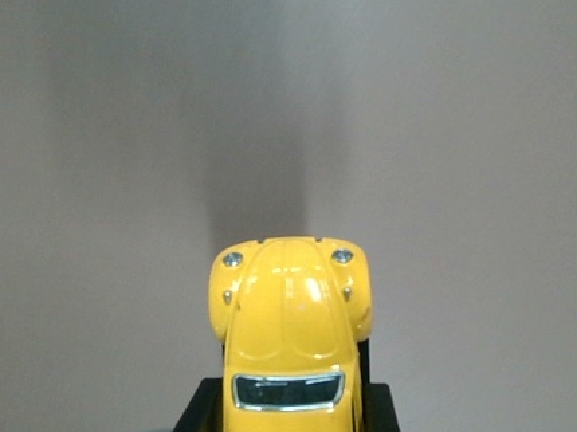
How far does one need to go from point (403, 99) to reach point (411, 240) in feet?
0.240

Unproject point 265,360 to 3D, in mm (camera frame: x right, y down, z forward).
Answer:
(-6, 38, 138)

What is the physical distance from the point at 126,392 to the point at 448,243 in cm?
18.6

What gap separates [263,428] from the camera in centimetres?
13.3

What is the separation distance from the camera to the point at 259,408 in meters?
0.134

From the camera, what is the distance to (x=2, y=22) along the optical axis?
26.2 centimetres

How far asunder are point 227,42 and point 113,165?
84mm

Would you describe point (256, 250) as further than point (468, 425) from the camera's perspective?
No

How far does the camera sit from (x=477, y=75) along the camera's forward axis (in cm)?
26.6

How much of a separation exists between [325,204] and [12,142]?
0.515 feet

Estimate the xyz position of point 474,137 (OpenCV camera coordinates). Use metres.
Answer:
(0.098, -0.041, 0.268)

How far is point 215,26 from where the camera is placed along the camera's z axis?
263mm

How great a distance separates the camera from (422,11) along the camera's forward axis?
10.37 inches

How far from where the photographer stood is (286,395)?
5.30 inches

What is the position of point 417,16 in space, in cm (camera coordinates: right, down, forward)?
(6.6, -10.2, 26.4)

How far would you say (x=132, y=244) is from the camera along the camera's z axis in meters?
0.269

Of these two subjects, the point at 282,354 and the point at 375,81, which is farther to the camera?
the point at 375,81

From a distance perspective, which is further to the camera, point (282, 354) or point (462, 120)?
point (462, 120)

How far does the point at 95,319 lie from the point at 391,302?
15.3 centimetres

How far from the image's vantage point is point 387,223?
27.0cm

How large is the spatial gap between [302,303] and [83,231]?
0.169 metres
